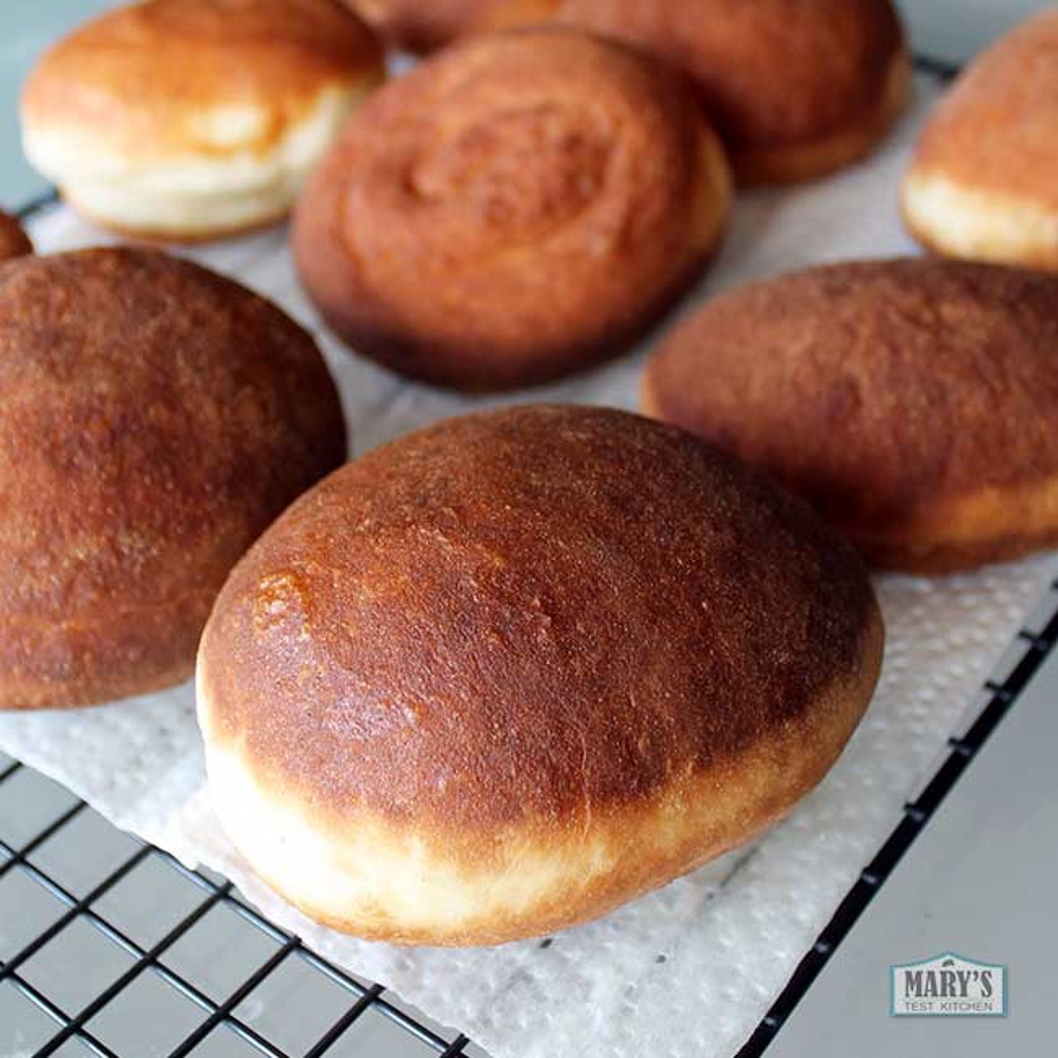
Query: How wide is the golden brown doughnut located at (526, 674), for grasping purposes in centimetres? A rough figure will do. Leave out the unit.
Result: 9
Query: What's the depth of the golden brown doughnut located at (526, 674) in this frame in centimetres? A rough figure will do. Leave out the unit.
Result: 29
